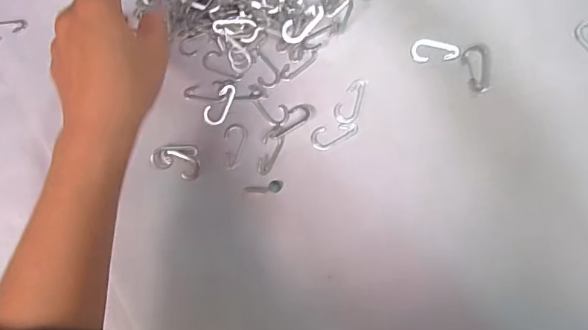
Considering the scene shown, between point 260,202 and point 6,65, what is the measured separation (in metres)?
0.243

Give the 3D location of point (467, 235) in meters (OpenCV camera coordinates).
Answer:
(0.125, 0.052, 0.371)

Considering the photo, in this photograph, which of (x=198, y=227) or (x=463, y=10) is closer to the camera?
(x=198, y=227)

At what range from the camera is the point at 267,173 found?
14.38 inches

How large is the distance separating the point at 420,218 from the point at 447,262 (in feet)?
0.121

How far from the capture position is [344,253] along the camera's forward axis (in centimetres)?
36.6

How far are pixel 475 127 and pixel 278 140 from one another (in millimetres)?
155

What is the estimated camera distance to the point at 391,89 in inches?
15.17

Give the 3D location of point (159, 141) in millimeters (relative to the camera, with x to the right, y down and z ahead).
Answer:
(-111, -19, 361)

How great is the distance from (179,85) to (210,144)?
0.188ft

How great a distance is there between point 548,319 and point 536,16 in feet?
0.765

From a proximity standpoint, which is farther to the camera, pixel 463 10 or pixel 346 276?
pixel 463 10

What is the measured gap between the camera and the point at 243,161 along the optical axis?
1.195 feet

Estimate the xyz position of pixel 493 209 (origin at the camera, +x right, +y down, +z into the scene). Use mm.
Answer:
(146, 33, 378)

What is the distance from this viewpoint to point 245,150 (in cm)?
36.6

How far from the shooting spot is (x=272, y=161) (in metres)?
0.367

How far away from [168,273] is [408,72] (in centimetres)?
25.0

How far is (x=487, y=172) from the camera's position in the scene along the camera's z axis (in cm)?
38.4

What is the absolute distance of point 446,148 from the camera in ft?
1.262

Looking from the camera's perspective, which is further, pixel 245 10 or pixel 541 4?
pixel 541 4

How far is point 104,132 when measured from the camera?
0.230 metres
